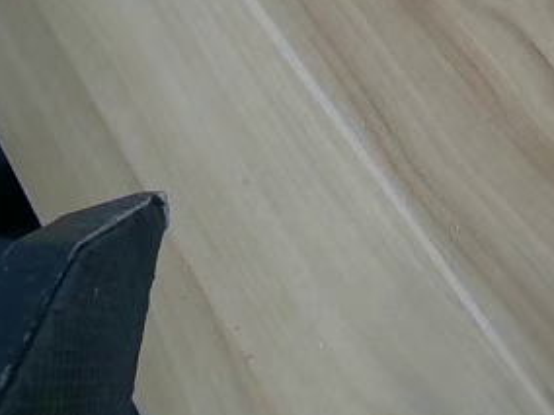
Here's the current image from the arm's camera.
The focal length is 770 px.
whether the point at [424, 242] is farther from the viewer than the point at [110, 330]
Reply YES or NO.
YES
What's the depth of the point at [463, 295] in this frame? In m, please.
0.22
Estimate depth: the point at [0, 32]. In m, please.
0.26
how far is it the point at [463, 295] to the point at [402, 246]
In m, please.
0.02
